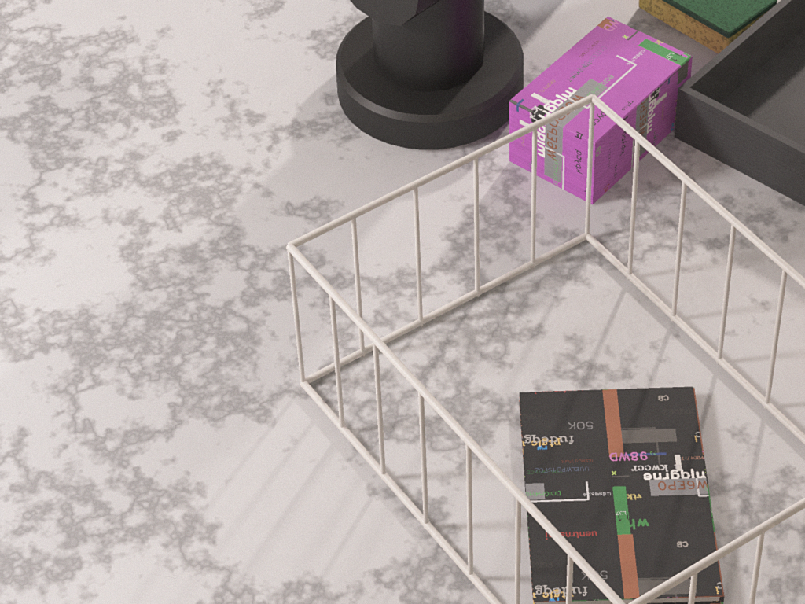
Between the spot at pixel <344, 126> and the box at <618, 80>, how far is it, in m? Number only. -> 0.21
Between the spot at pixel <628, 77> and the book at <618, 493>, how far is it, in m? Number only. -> 0.35
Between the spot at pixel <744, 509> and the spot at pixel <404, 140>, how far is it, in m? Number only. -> 0.41
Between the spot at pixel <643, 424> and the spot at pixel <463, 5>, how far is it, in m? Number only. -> 0.35
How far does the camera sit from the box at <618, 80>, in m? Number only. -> 1.59
